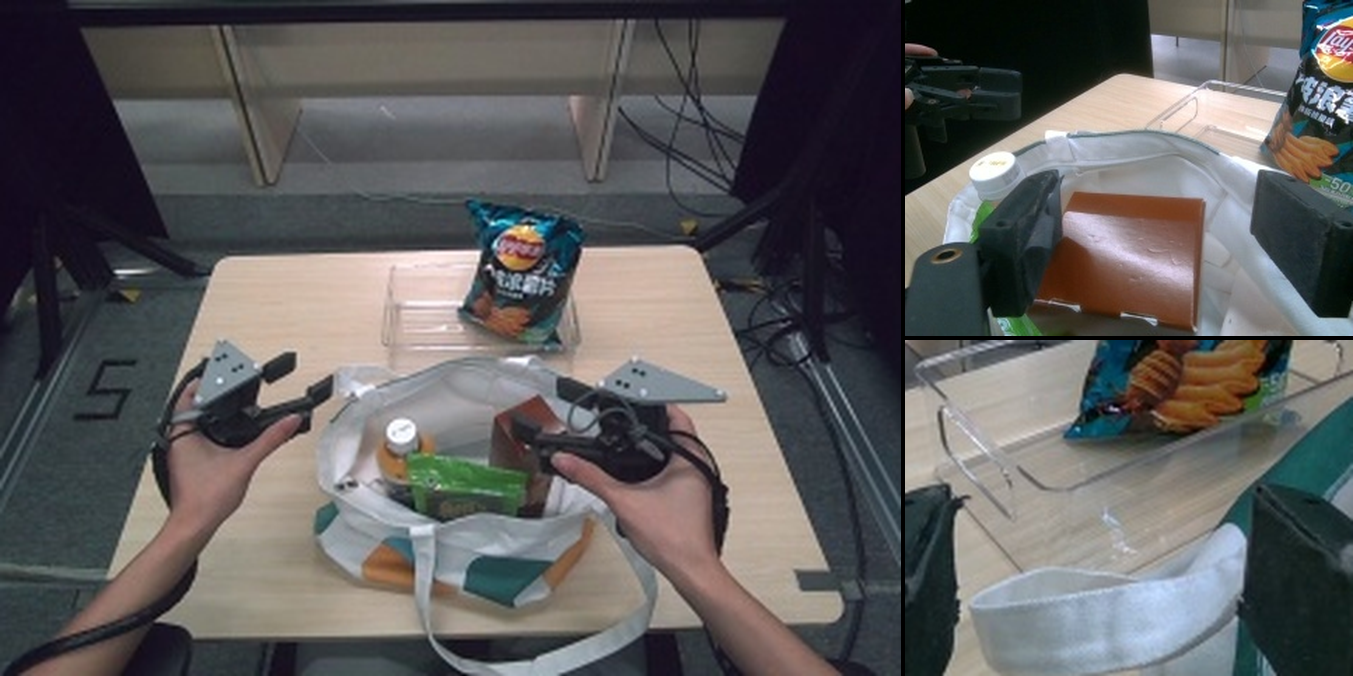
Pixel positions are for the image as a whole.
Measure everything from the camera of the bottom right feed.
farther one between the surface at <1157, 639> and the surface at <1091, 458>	surface at <1091, 458>
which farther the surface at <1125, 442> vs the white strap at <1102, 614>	surface at <1125, 442>
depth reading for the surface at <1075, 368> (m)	0.42
